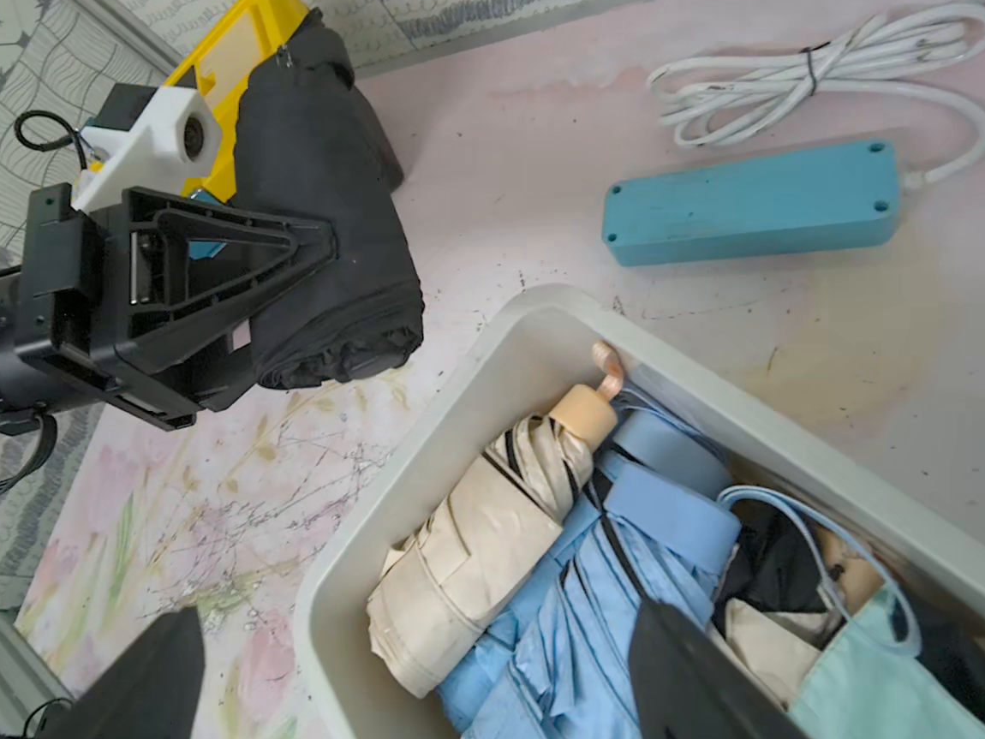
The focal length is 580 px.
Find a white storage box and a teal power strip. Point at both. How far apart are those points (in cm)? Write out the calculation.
White storage box: at (528, 359), depth ≈ 29.7 cm
Teal power strip: at (814, 199), depth ≈ 33.2 cm
Difference across the image ≈ 19.1 cm
Depth difference = 33.2 - 29.7 = 3.5 cm
Total distance = √(difference across the image² + depth difference²) = √(19.1² + 3.5²) = 19.4 cm
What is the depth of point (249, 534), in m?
0.533
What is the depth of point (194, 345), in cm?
20.9
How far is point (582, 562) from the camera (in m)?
0.247
